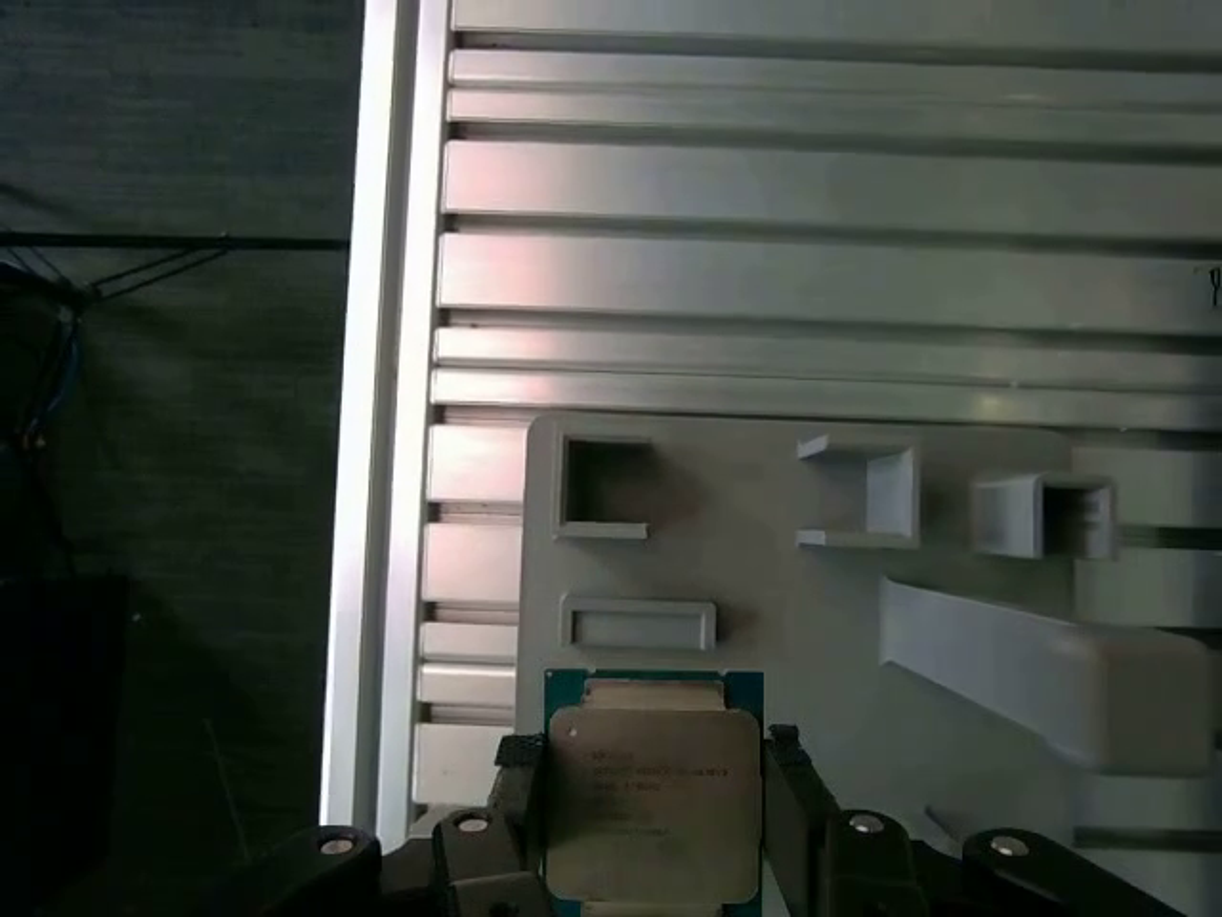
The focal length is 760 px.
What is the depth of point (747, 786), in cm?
14.7
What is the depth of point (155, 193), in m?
1.183
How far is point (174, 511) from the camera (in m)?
1.137
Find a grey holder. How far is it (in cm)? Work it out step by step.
Pixel: (884, 463)
Endpoints: (858, 434), (858, 547)
Size in pixels = 547 - 434 = 113 px
Actual size ≈ 3.8 cm
Depth = focal length × actual size / size in pixels = 760 × 3.8 / 113 = 25.6 cm
